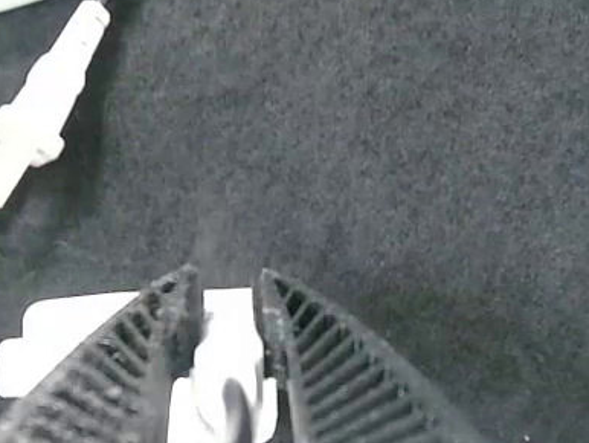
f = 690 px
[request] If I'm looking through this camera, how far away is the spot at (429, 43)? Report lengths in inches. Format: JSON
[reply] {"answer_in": 6.4}
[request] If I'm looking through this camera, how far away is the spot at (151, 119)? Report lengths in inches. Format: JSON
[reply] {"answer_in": 6.3}
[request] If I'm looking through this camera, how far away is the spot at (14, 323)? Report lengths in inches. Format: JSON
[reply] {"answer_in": 6.0}
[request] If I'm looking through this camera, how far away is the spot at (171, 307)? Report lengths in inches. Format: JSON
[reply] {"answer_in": 4.5}
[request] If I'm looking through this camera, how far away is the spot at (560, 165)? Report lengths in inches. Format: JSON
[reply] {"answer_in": 6.2}
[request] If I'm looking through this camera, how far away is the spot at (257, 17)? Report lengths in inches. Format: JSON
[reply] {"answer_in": 6.5}
